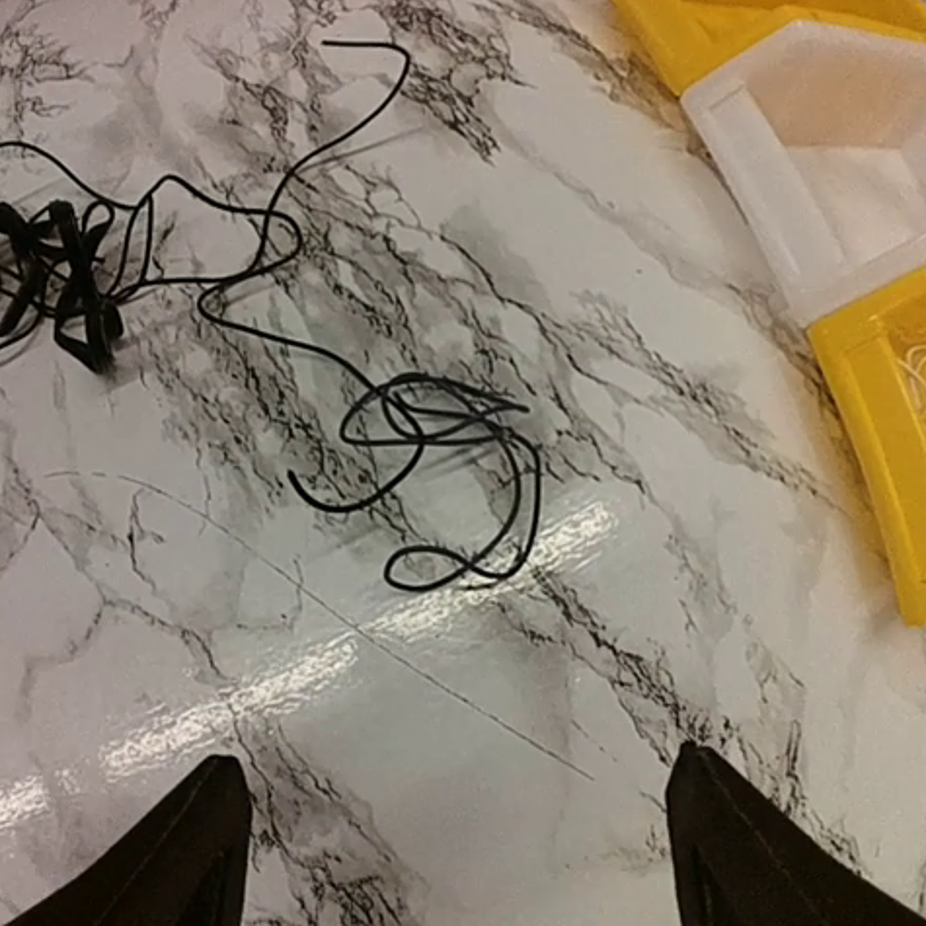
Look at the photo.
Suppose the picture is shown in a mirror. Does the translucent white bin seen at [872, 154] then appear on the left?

yes

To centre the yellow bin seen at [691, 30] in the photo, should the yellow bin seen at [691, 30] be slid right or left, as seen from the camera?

left

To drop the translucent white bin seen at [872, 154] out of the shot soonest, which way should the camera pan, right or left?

left

